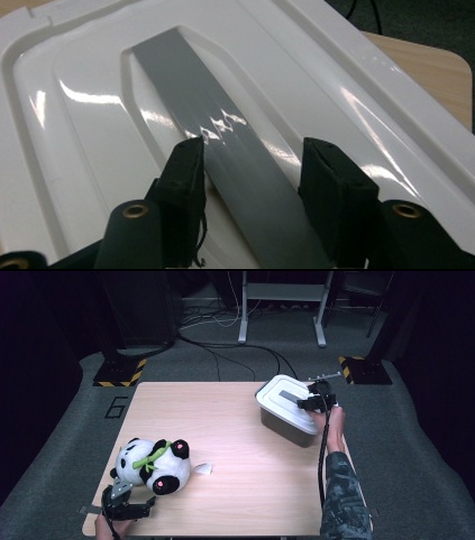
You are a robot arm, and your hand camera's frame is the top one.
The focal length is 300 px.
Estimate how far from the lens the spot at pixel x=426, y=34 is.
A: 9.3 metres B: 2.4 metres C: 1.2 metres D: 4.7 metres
C
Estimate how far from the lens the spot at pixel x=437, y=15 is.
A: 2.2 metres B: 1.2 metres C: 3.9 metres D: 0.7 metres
B
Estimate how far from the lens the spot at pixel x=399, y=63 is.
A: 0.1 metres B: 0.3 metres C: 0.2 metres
B
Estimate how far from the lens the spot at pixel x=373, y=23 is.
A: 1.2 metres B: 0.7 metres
A
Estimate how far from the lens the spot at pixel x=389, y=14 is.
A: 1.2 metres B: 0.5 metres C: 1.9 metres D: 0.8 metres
A
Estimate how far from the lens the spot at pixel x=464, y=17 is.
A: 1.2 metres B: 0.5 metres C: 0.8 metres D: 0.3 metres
A
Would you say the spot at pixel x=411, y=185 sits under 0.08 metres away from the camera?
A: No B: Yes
A
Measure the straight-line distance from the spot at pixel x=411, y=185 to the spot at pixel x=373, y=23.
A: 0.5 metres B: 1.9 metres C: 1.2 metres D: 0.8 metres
C
